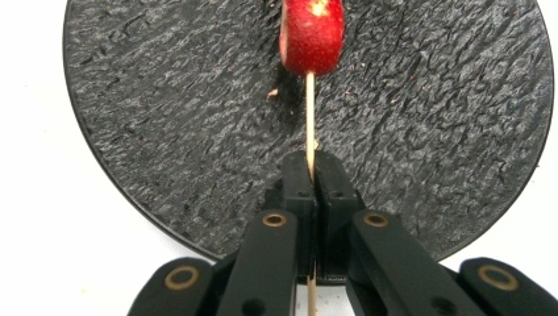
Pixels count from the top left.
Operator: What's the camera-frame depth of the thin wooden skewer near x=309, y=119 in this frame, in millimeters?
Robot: About 93 mm
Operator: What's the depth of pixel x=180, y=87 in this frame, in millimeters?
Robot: About 120 mm
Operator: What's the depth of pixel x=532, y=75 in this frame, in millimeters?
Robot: About 128 mm
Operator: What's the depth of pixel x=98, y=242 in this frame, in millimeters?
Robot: About 115 mm
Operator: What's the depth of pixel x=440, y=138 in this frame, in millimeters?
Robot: About 125 mm
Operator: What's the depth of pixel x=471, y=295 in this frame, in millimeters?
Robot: About 55 mm
